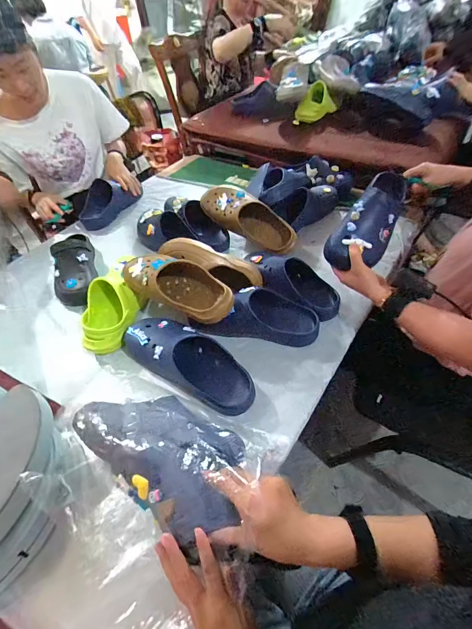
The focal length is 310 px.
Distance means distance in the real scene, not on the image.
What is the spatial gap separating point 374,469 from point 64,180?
4.716 feet

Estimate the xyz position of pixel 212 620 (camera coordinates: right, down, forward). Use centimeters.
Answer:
(-2.5, 33.3, 33.8)

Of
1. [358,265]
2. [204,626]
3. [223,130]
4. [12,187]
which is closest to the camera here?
[204,626]

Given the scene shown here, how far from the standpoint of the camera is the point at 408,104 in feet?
3.07

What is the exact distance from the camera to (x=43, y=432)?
1.628 feet

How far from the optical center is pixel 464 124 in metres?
1.11

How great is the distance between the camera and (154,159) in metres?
1.48

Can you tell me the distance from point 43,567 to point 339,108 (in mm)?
1435

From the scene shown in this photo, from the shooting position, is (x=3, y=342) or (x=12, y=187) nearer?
(x=3, y=342)

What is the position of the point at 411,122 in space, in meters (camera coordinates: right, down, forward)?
(0.532, -0.582, 0.942)

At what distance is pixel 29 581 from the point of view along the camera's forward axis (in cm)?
43.3

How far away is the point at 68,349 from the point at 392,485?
1.04 m

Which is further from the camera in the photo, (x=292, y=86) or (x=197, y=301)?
(x=292, y=86)

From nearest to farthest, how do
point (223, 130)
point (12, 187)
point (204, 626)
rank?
point (204, 626) < point (12, 187) < point (223, 130)

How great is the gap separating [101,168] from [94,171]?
3.2 cm

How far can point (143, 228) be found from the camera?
88.8 centimetres

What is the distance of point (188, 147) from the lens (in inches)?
48.46

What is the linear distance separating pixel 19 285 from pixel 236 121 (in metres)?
0.96

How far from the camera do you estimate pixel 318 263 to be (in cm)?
81.2

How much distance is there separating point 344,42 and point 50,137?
1.29 m

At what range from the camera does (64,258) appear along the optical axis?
77.9 centimetres

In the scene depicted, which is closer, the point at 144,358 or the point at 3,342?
the point at 144,358

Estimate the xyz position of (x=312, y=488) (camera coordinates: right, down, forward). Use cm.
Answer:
(25.9, 58.6, 104.9)
